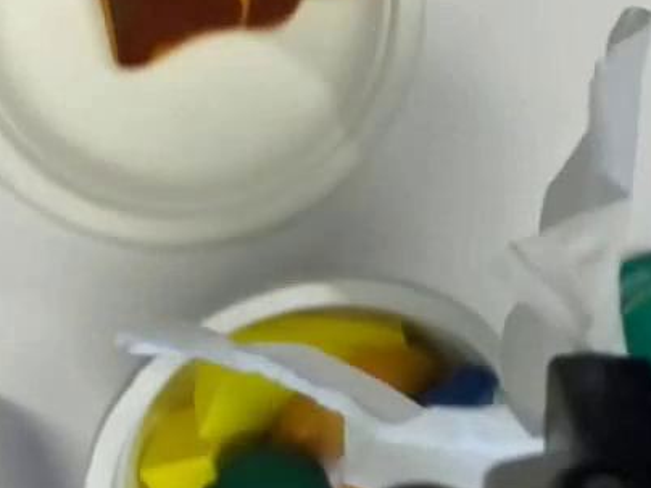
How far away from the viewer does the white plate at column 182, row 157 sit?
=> 15.9 inches
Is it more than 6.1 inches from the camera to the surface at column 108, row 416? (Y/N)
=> Y
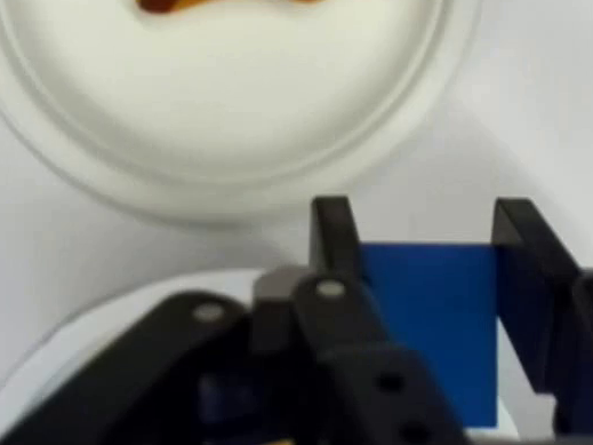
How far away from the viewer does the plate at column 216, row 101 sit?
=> 10.2 inches
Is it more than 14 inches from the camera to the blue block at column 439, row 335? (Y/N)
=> N
